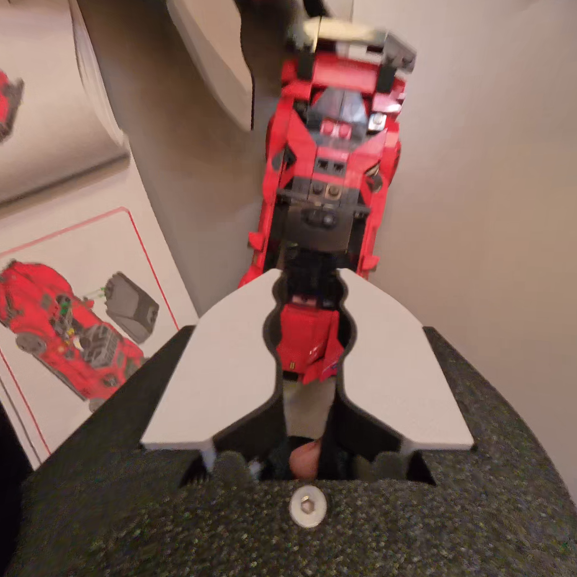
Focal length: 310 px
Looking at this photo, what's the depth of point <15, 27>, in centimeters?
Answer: Roughly 19.1 centimeters.
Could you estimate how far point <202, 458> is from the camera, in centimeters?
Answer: It's about 6.3 centimeters away.
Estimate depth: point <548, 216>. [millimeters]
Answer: About 177 millimeters from the camera.
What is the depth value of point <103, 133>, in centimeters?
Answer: Close to 17.3 centimeters.
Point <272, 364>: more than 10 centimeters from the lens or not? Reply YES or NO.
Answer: NO
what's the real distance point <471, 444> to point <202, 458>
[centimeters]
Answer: Just about 5.5 centimeters.
